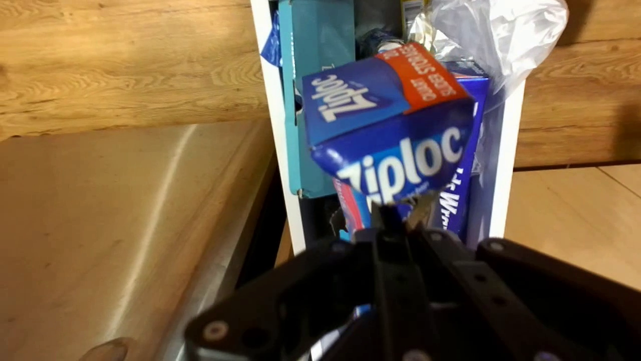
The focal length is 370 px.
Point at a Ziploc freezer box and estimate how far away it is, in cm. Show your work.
Pixel: (388, 106)
Edges: (311, 152), (473, 100)
Apparent span = √((473 − 311)² + (152 − 100)²) = 170 px
Real span ≈ 5.8 cm
Depth = focal length × real span / apparent span = 370 × 5.8 / 170 = 12.6 cm
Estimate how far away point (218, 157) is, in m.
0.718
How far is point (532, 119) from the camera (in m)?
1.031
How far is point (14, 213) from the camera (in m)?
0.569
